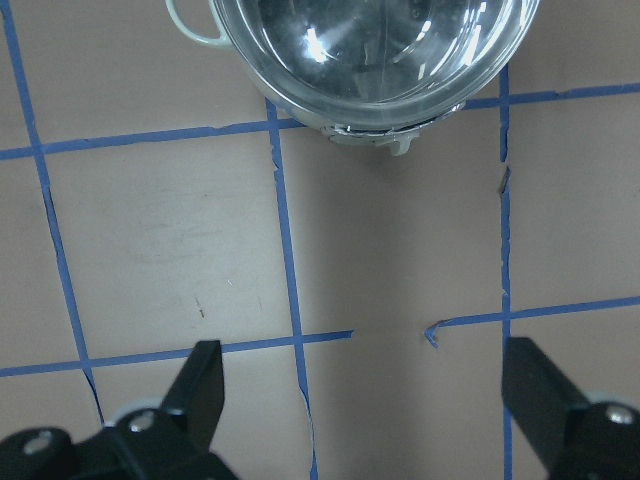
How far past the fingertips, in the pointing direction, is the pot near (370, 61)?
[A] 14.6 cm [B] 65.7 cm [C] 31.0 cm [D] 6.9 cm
[C] 31.0 cm
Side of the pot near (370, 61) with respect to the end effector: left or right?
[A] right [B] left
[A] right
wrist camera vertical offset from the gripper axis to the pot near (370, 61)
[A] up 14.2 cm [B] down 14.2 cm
[A] up 14.2 cm
